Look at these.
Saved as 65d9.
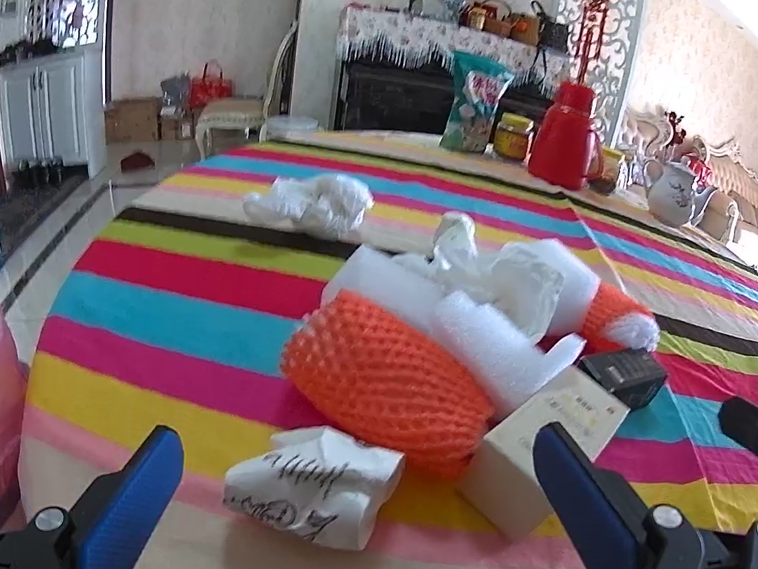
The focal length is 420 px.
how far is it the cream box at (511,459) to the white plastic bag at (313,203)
It's about 32.7 cm.

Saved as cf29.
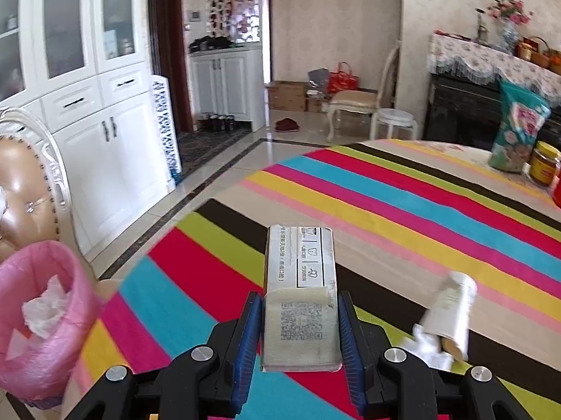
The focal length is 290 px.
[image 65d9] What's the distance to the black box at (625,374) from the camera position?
Roughly 26.7 cm from the viewpoint.

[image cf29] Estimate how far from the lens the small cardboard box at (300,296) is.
I'd say 11.5 cm.

